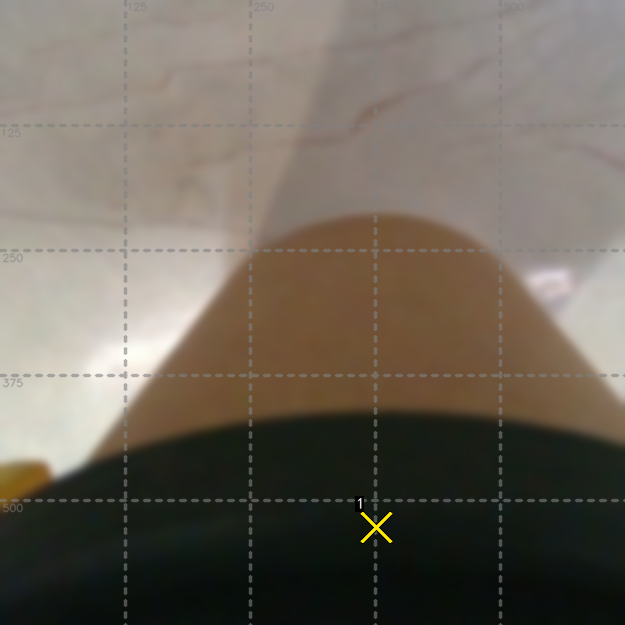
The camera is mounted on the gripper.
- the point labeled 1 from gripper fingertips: 52 mm.
